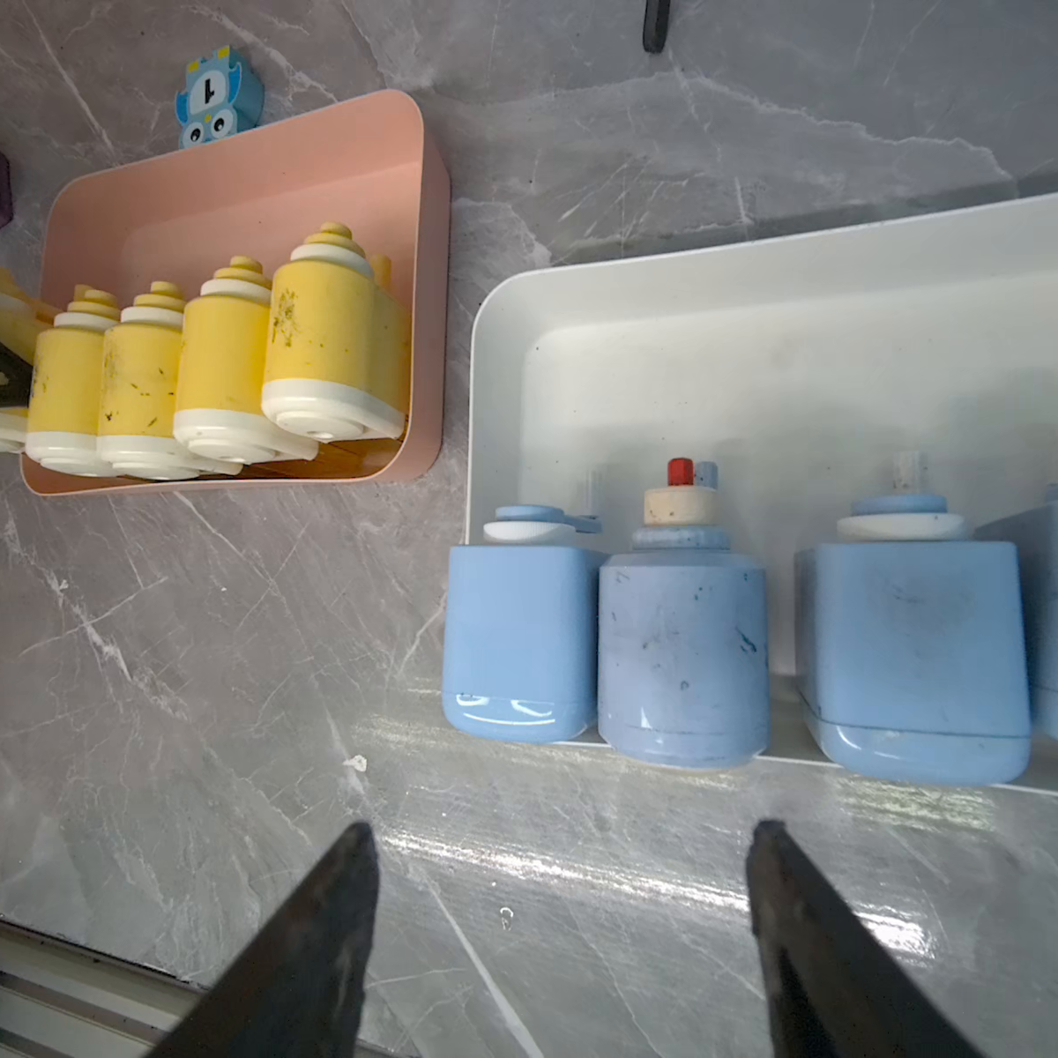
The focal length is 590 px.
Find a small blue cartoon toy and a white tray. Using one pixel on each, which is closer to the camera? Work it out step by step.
Small blue cartoon toy: at (220, 104), depth ≈ 36.8 cm
White tray: at (1025, 336), depth ≈ 23.4 cm
Comparison: 23.4 < 36.8
Closer to the camera: white tray
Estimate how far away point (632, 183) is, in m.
0.296
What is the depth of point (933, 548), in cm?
16.6
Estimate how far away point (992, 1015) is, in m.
0.217
